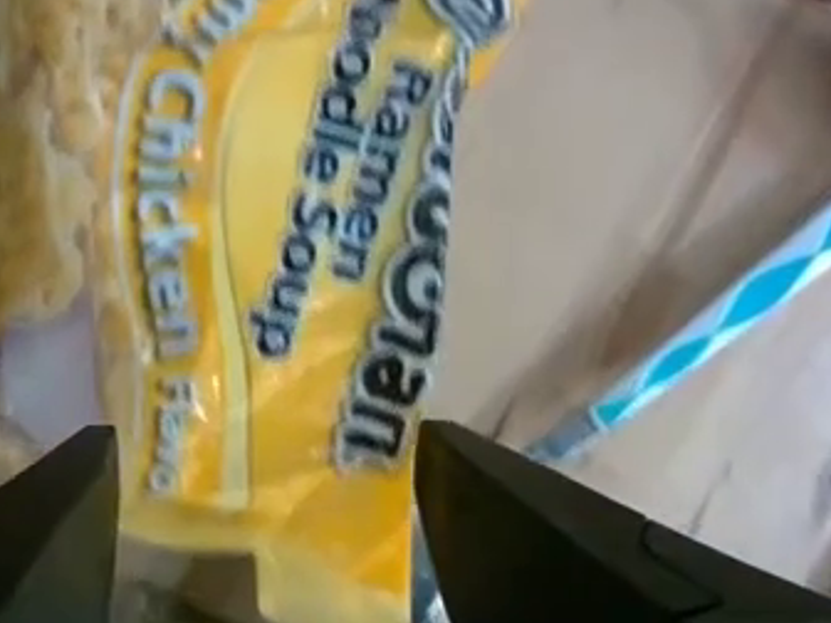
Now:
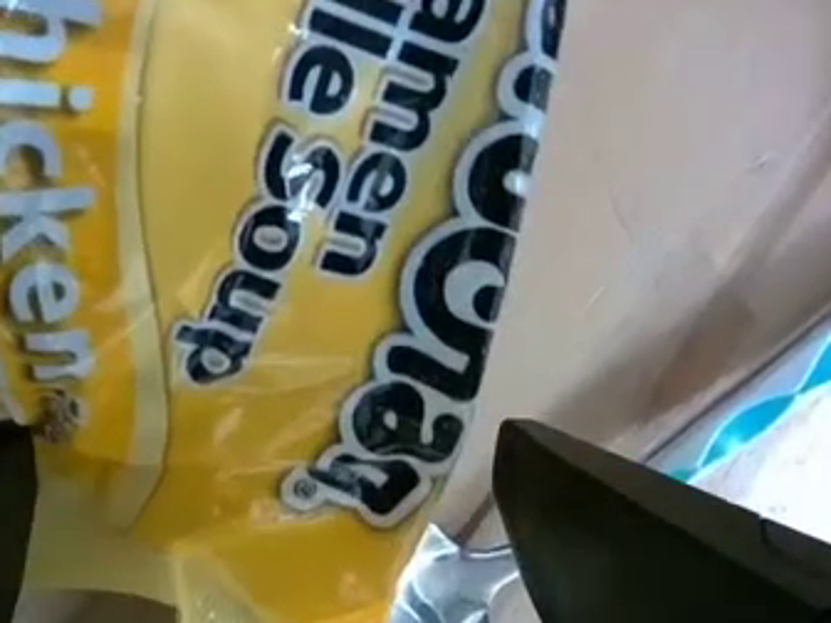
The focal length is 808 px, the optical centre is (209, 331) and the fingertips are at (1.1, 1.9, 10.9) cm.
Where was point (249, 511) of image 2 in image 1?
[306, 458]
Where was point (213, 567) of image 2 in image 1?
[281, 519]
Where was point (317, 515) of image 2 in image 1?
[349, 465]
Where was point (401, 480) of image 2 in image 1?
[396, 426]
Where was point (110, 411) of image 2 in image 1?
[209, 374]
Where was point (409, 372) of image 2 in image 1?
[392, 341]
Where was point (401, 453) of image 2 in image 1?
[392, 399]
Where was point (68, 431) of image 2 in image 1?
[184, 389]
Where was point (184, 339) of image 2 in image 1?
[253, 322]
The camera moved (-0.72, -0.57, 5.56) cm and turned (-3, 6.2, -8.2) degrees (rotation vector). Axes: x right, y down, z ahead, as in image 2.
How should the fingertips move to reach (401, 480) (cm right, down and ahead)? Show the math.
In image 1: (396, 426)
Lens distortion: small
Corrected for the turn = (396, 426) rotated by (3, -6.2, 8.2) degrees = (293, 401)
Disparity in x = 293 - 401 = -108 px
Pixels from centre = 293 - 209 = 84 px
Depth = (focal length * move right - pixels from centre * move ahead) / disparity = (808 * (-0.72) - 84 * 5.56) / (-108) = (-581.76 - 467.04) / (-108) = -1048.8 / (-108) = 9.7 cm
Right of the camera = (x - centre x) * depth / focal length = (401 - 209) * 9.7 / 808 = 2.3 cm
Down from the camera = (y - centre y) * depth / focal length = (480 - 331) * 9.7 / 808 = 1.8 cm
From the fingertips = (right, down, depth) - fingertips = (2.3, 1.8, 9.7) - (1.1, 1.9, 10.9) = (1.2, -0.1, -1.2) cm
Would closing now pinch that exact spot? yes
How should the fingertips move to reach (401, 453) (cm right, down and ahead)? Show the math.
In image 1: (392, 399)
Lens distortion: small
Corrected for the turn = (392, 399) rotated by (3, -6.2, 8.2) degrees = (293, 374)
Disparity in x = 293 - 401 = -108 px
Pixels from centre = 293 - 209 = 84 px
Depth = (focal length * move right - pixels from centre * move ahead) / disparity = (808 * (-0.72) - 84 * 5.56) / (-108) = (-581.76 - 467.04) / (-108) = -1048.8 / (-108) = 9.7 cm
Right of the camera = (x - centre x) * depth / focal length = (401 - 209) * 9.7 / 808 = 2.3 cm
Down from the camera = (y - centre y) * depth / focal length = (453 - 331) * 9.7 / 808 = 1.5 cm
From the fingertips = (right, down, depth) - fingertips = (2.3, 1.5, 9.7) - (1.1, 1.9, 10.9) = (1.2, -0.4, -1.2) cm
Would closing now pinch that exact spot? yes
